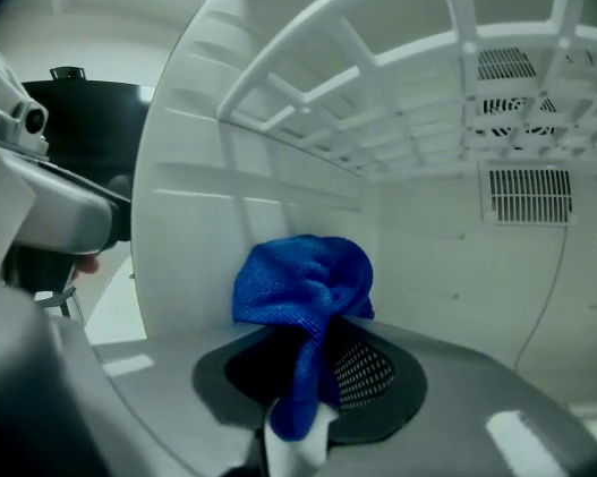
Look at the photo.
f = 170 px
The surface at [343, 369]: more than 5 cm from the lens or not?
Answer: yes
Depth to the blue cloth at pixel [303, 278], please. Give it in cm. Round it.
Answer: The camera is 10 cm from the blue cloth at pixel [303, 278].
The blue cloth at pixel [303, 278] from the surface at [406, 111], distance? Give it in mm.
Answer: My estimate is 104 mm.
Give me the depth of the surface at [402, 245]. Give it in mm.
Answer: Depth: 165 mm.
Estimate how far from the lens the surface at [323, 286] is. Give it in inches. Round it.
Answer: Looks like 4 in.
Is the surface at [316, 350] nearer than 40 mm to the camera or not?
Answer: no
